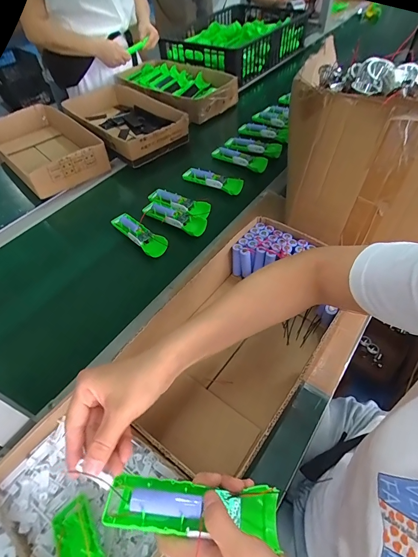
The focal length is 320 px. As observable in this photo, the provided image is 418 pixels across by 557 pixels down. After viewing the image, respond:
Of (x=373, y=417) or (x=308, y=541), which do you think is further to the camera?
(x=373, y=417)

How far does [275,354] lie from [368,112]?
37.7cm

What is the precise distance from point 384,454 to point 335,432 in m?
0.296

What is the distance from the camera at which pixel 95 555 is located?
1.056 feet

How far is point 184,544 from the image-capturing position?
0.928ft

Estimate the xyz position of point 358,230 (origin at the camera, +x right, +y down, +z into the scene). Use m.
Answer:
(0.270, -0.088, 0.578)

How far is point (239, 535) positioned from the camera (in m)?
0.263

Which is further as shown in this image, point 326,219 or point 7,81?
point 7,81

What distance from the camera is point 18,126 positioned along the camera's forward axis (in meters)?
0.927

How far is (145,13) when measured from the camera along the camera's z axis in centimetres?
96.9

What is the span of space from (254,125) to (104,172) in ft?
1.405

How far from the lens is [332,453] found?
49.0cm

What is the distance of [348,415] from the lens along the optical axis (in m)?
0.553

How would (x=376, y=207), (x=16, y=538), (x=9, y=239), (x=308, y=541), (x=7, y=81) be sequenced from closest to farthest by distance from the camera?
1. (x=16, y=538)
2. (x=308, y=541)
3. (x=376, y=207)
4. (x=9, y=239)
5. (x=7, y=81)

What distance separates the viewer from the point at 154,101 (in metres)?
0.898

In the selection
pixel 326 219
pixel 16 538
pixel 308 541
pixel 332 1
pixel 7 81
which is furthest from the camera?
pixel 7 81

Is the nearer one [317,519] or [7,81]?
[317,519]

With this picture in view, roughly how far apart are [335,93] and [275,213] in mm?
336

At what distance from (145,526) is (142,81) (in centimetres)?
112.0

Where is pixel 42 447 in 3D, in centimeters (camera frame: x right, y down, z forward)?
(-21.2, 21.4, 40.7)

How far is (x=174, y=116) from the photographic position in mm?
863

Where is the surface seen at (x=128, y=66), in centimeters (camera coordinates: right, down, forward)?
(-26.2, -68.5, 103.7)

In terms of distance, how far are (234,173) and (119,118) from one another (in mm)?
396
